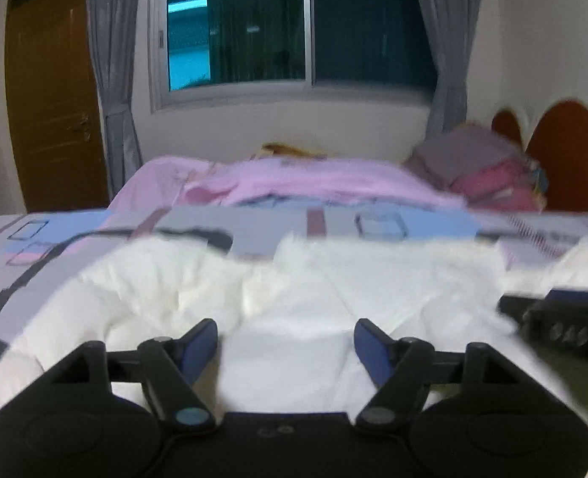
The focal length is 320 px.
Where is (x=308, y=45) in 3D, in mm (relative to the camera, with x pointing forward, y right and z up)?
(1504, 82, 1062)

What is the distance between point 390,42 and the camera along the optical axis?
1488 mm

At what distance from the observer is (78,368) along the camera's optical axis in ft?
0.241

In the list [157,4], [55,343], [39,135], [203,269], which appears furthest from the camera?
[39,135]

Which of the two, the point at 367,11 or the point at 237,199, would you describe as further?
the point at 367,11

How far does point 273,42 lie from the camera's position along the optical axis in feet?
4.904

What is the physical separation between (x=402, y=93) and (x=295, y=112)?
0.637m

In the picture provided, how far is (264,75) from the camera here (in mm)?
1571

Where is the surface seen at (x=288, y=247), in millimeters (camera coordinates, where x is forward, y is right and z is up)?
(257, -4, -7)

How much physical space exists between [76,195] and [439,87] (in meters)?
2.289

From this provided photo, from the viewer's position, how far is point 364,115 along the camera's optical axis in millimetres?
1631

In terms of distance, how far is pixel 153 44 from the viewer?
1401mm

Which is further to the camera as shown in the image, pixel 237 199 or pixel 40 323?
pixel 237 199

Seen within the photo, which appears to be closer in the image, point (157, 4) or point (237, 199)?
point (237, 199)

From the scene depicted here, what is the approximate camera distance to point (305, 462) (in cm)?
4.6

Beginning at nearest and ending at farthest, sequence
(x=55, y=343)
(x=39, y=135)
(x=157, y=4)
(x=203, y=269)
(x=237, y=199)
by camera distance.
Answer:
1. (x=55, y=343)
2. (x=203, y=269)
3. (x=237, y=199)
4. (x=157, y=4)
5. (x=39, y=135)

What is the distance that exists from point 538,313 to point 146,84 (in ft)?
6.184

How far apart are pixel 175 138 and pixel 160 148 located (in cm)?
10.6

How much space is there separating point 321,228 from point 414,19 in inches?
69.28

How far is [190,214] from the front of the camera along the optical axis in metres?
0.444

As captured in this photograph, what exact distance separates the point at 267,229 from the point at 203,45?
1.595 m

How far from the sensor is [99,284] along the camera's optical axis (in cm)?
18.9

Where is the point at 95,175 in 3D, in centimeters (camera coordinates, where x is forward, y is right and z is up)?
(161.6, -119.8, 39.8)
